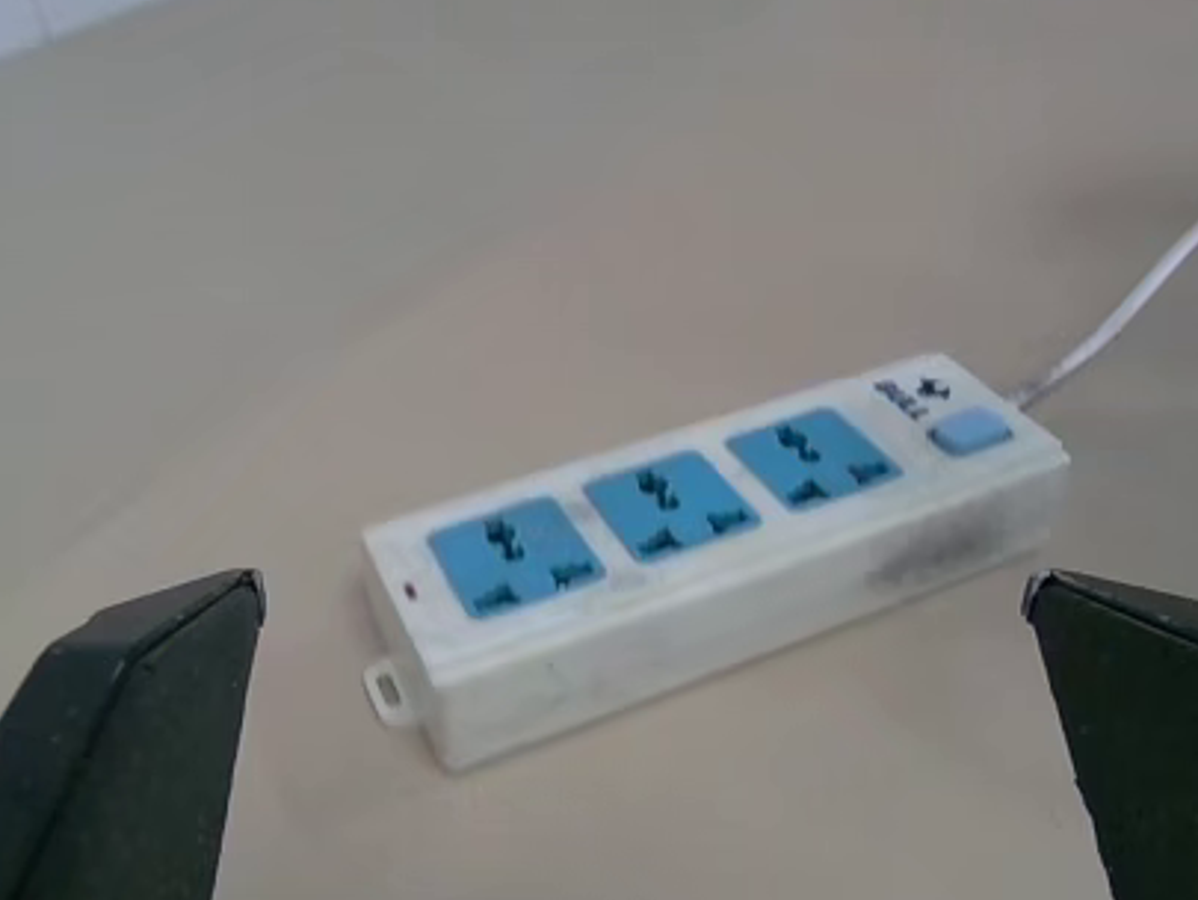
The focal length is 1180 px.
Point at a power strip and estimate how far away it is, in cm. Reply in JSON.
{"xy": [572, 593], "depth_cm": 26.0}
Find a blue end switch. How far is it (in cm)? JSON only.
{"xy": [513, 558], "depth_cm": 27.3}
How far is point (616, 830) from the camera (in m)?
0.248
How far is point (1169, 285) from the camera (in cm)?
41.0
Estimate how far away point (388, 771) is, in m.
0.264
